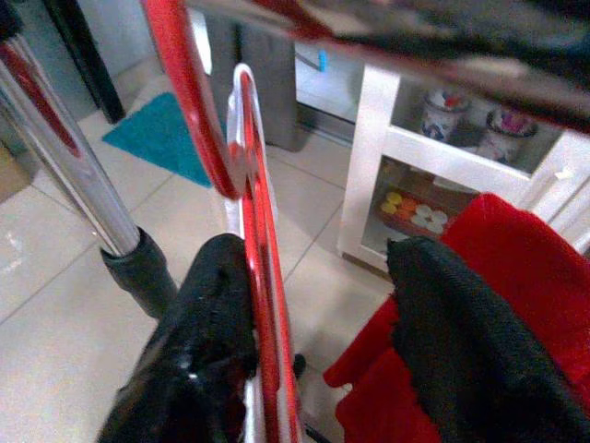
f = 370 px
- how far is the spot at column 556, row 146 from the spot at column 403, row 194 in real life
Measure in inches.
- Best guess: 17.7 inches.
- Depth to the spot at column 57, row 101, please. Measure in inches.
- 6.1 inches.
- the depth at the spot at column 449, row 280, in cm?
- I'd estimate 7.4 centimeters.
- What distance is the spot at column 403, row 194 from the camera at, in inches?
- It's about 37.2 inches away.
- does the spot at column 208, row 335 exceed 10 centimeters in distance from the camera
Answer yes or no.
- No
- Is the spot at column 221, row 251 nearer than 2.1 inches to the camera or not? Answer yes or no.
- No
